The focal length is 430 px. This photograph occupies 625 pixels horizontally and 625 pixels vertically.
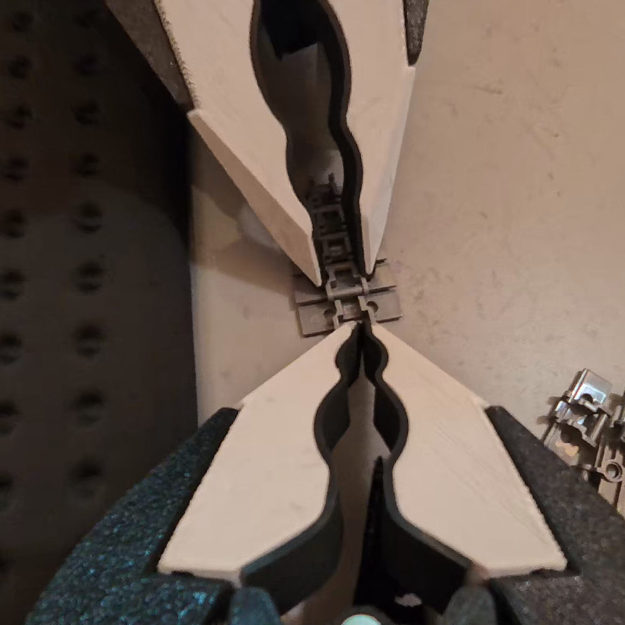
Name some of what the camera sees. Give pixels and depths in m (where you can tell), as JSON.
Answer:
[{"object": "chain", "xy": [334, 235]}, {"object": "end link", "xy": [347, 301], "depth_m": 0.163}]

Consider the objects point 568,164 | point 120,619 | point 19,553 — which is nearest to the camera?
point 120,619

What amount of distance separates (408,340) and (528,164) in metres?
0.096

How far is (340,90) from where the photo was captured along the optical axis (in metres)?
0.134

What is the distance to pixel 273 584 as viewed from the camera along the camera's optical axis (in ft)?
0.209

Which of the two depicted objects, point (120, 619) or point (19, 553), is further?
point (19, 553)

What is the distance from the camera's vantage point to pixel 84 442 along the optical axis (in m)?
0.132

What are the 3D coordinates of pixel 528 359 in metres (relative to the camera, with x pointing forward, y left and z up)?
(0.151, -0.083, -0.018)

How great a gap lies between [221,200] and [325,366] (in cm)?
10.3

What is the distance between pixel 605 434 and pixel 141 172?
191mm

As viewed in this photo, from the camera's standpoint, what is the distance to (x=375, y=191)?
141 mm

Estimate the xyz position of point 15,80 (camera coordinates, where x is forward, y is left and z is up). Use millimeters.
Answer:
(183, 104, 81)

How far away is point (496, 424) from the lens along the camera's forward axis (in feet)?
0.272

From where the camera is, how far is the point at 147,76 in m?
0.185

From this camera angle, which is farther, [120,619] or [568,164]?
[568,164]

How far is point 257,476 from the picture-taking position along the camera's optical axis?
0.077m

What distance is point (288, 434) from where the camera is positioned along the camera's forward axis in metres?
0.086

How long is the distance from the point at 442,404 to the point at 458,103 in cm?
15.8
